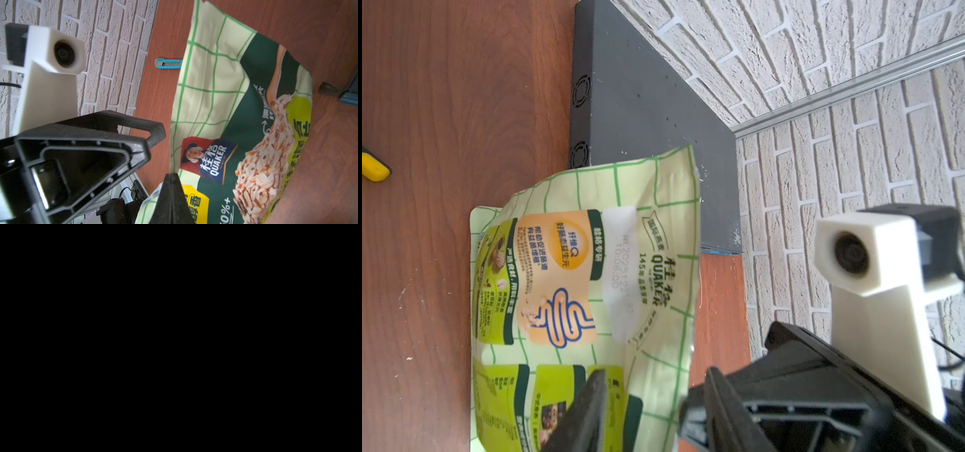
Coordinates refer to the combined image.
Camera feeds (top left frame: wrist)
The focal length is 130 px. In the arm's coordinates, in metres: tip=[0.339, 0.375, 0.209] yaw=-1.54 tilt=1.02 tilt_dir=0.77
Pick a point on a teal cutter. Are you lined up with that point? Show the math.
Teal cutter: at (168, 63)
Where the gripper would land if lowered vertically: (254, 158)
Error right in the image ~ -0.218 m
Error up in the image ~ 0.263 m
Image right, in the arm's axes = (cos(yaw), sin(yaw)) = (cos(-1.54), sin(-1.54)) = (0.031, -1.000)
Image up, in the arm's axes = (-sin(yaw), cos(yaw)) = (1.000, 0.031)
Move = error right * image right + error up * image up = -0.218 * (0.031, -1.000) + 0.263 * (1.000, 0.031) = (0.256, 0.226) m
Target = tip + move = (0.339, 0.375) + (0.256, 0.226) = (0.595, 0.601) m
Distance to move = sqrt(0.256**2 + 0.226**2) = 0.341 m
Lined up (within 0.02 m)? 0.341 >= 0.02, so no
